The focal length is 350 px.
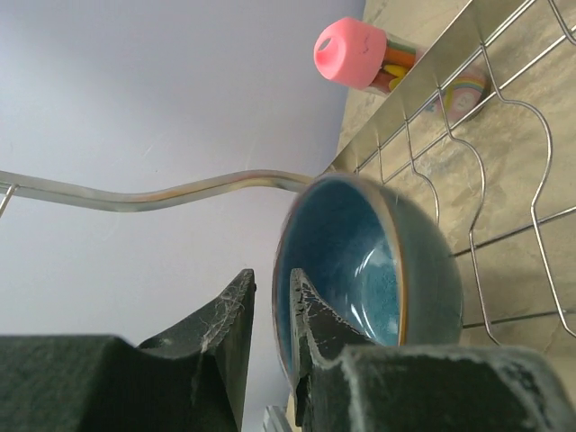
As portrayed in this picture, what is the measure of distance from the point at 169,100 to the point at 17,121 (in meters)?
0.194

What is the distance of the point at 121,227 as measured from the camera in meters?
0.493

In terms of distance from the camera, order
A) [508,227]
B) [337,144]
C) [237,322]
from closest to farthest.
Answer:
[237,322] → [508,227] → [337,144]

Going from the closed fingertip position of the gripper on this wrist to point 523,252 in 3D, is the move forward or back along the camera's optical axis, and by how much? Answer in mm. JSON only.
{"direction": "forward", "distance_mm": 66}

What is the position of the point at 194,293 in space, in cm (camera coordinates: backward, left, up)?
(-52.6, 14.7, -11.2)

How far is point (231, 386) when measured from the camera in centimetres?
7.7

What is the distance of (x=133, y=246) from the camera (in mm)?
498

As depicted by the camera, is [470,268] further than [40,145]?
No

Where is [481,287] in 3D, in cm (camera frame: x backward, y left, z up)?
(-23.8, -12.9, -4.7)

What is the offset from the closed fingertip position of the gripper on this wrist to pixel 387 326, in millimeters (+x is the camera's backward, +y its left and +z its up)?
(-34, -58, -31)

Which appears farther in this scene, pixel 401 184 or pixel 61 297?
pixel 61 297

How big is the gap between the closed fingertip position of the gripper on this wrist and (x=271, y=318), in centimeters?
43.2

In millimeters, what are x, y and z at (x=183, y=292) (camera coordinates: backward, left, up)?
(-521, 163, -110)

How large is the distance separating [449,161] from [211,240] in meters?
0.359

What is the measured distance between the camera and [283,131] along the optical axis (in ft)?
1.822

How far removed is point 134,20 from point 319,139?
31.9 cm

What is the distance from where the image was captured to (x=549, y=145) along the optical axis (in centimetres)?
20.7

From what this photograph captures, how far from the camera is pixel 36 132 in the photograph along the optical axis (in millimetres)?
458

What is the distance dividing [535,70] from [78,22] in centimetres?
53.6

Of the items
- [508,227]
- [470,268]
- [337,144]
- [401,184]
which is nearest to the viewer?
[508,227]

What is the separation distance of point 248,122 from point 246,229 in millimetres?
164

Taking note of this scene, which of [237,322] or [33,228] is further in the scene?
[33,228]

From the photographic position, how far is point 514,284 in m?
0.215

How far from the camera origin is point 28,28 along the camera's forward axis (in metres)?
0.452

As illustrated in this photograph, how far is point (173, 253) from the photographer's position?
1.688ft

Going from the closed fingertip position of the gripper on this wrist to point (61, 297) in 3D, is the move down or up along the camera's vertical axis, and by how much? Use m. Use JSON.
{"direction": "down", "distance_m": 0.082}

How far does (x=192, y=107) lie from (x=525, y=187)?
0.442 m
